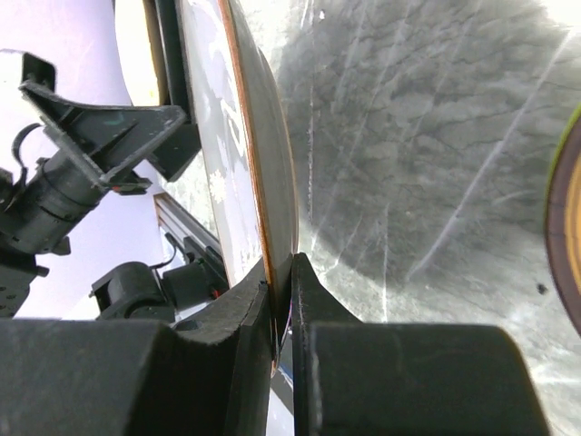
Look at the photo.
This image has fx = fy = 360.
The spot at pixel (529,106) has a depth from the camera of 5.6 in.
The z-distance from the camera to the spot at pixel (128,151) is 11.4 in.
In camera coordinates, the spot at pixel (552,408) has a depth of 6.4 in.
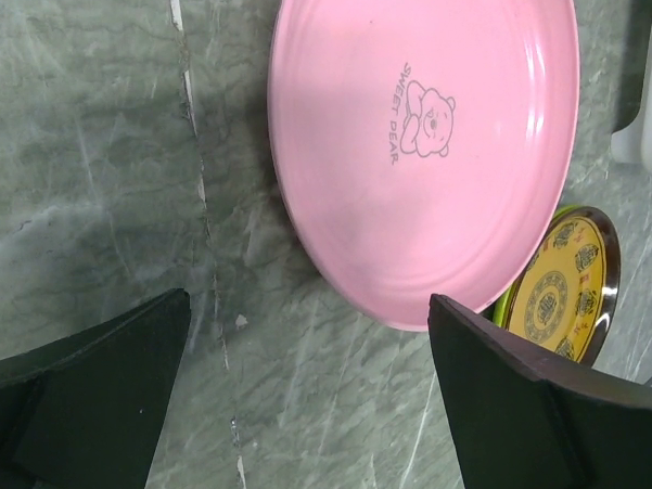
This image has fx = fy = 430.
The spot at pixel (383,292) has a depth from the camera of 8.1 in.
The z-distance from the camera to the spot at pixel (552,465) is 2.6 in.
In camera coordinates, the spot at pixel (202,442) has a depth of 6.9 in.
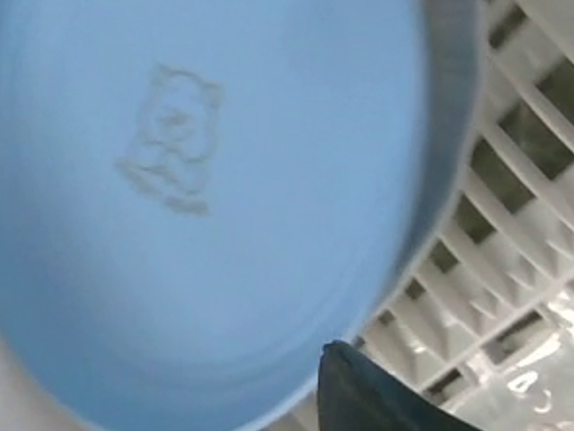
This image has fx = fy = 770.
The spot at pixel (30,329) has a depth from the camera of 10.3 in.
The z-distance from the camera to the spot at pixel (317,119) is 8.1 in.
In camera coordinates, the spot at pixel (189,253) has a depth of 9.5 in.
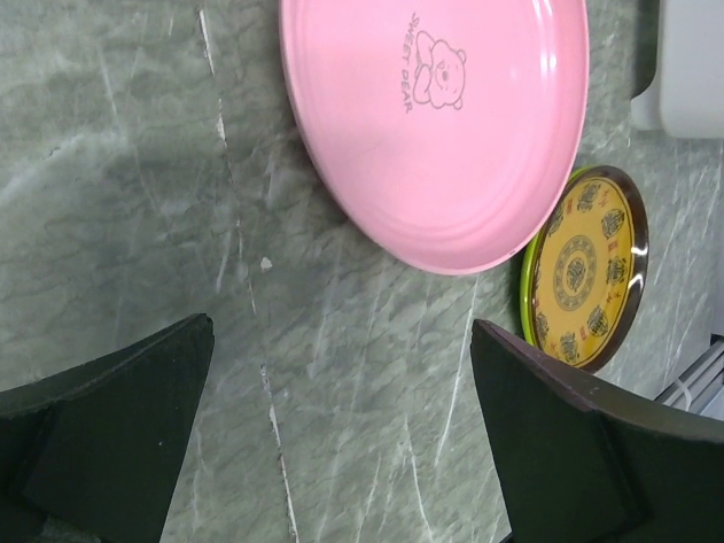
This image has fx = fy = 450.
The spot at pixel (339,118) has a depth from the camera of 7.7 in.
The z-distance from the camera to the spot at pixel (376,253) is 8.8 in.
In camera coordinates, the spot at pixel (43,198) has a depth of 5.5 in.
